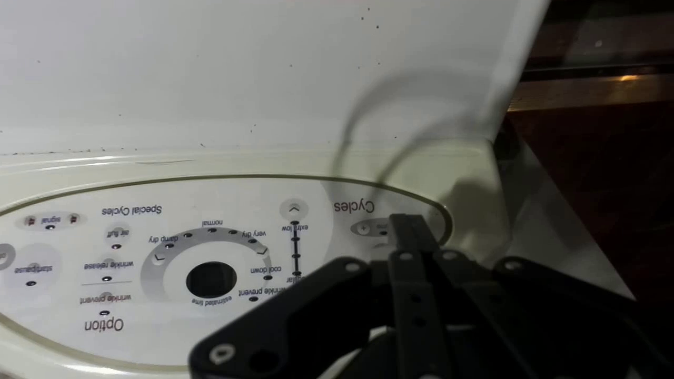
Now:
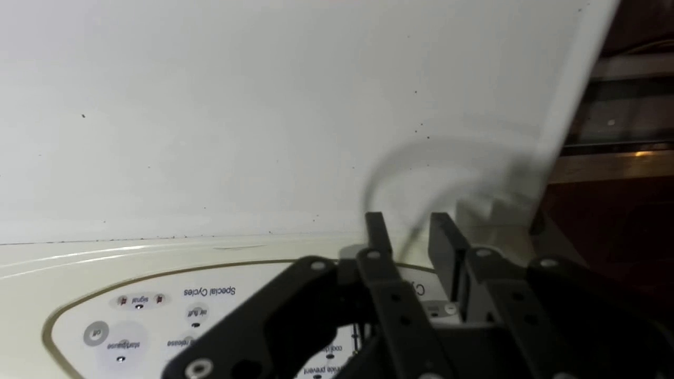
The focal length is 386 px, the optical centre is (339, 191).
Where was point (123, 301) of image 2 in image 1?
[31, 221]
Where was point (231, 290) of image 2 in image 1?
[157, 209]
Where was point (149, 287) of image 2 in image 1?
[61, 206]
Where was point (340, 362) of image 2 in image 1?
[279, 282]
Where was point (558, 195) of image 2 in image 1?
[538, 121]
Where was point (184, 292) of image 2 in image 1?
[102, 212]
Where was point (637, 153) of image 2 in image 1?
[622, 78]
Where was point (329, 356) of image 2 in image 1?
[267, 276]
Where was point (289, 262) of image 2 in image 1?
[224, 179]
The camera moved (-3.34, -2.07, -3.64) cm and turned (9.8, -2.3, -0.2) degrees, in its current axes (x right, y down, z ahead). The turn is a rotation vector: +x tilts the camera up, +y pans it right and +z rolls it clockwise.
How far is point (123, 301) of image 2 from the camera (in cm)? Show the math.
In image 1: (31, 221)
Lens distortion: small
Corrected for the turn = (31, 221) rotated by (-9.8, 2.3, 0.2) degrees = (47, 286)
Parallax in x = 47 - 123 = -76 px
Pixels from centre = 47 - 339 = -292 px
Depth = (focal length * move right - pixels from centre * move ahead) / parallax = (386 * (-3.34) - (-292) * (-3.64)) / (-76) = (-1289.24 - 1062.88) / (-76) = -2352.12 / (-76) = 30.9 cm
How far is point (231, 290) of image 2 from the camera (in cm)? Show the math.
In image 1: (157, 209)
Lens distortion: small
Corrected for the turn = (157, 209) rotated by (-9.8, 2.3, 0.2) degrees = (172, 275)
Parallax in x = 172 - 231 = -59 px
Pixels from centre = 172 - 339 = -167 px
Depth = (focal length * move right - pixels from centre * move ahead) / parallax = (386 * (-3.34) - (-167) * (-3.64)) / (-59) = (-1289.24 - 607.88) / (-59) = -1897.12 / (-59) = 32.2 cm
